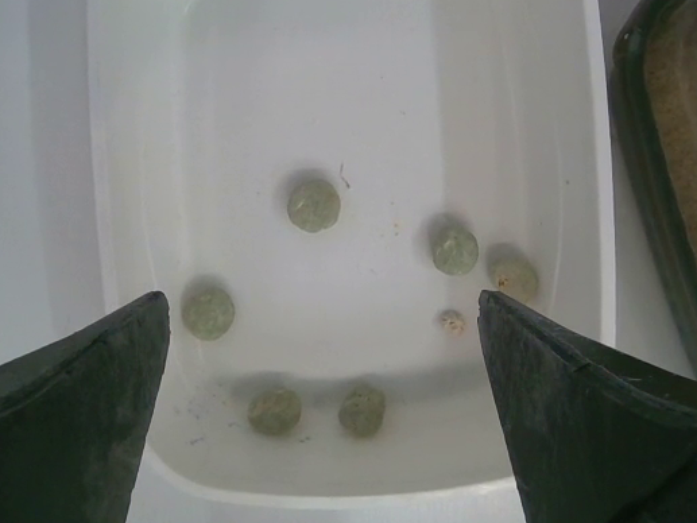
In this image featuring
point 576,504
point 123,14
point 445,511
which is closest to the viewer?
point 576,504

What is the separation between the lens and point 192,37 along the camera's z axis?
1.146 ft

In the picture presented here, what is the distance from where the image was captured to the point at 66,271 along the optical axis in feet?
1.192

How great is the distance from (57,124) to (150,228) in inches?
4.10

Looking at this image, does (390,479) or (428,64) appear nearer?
(390,479)

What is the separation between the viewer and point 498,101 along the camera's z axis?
352mm

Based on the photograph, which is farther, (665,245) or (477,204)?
(477,204)

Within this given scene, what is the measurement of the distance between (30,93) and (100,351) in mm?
335

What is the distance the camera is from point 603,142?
279mm

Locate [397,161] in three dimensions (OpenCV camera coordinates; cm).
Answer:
(3.3, -6.8, 35.6)

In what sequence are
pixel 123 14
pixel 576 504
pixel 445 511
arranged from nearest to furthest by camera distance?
pixel 576 504
pixel 123 14
pixel 445 511

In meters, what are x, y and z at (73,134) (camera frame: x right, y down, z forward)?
(-0.193, -0.090, 0.357)

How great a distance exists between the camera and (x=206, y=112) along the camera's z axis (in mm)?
353

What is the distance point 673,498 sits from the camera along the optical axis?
6.9 cm

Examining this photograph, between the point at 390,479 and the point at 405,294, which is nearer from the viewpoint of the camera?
the point at 390,479

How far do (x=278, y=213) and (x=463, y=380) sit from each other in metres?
0.170

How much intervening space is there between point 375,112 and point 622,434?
303 mm

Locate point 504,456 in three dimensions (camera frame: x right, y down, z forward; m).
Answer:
(0.091, 0.113, 0.313)

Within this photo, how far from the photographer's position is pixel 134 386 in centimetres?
12.2

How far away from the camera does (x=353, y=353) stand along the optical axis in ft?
1.197

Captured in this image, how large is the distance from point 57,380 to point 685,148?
31.2 centimetres

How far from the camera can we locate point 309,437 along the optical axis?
1.147 ft

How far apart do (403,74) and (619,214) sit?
0.175 metres
